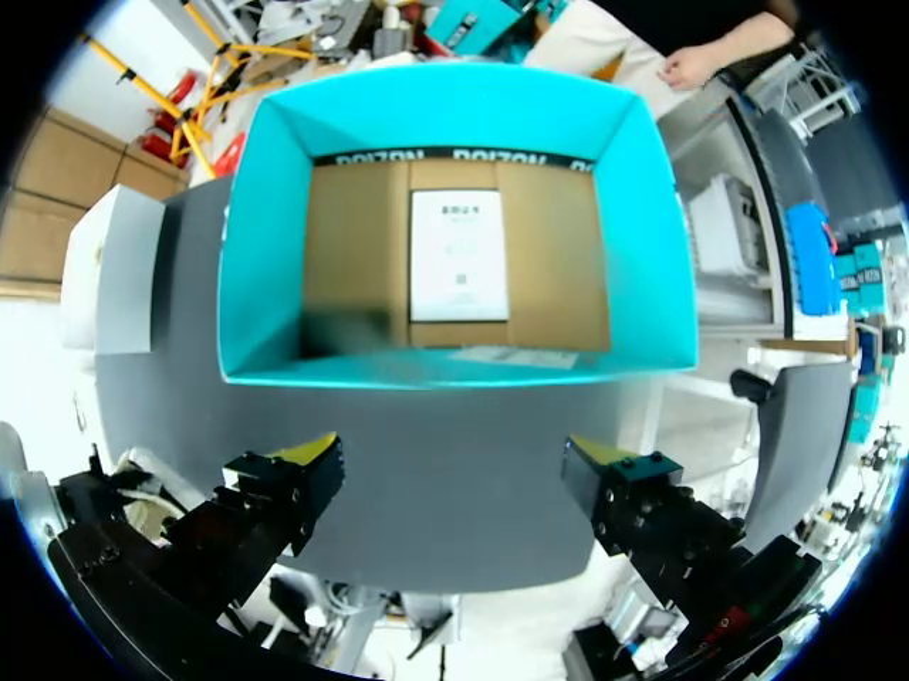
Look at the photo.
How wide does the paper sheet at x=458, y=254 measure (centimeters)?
Around 11.1cm.

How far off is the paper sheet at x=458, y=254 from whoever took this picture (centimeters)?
Around 34.5cm.

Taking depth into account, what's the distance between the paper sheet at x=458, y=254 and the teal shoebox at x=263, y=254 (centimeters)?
Around 21.8cm.

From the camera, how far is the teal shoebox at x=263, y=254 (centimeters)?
Around 24.9cm.

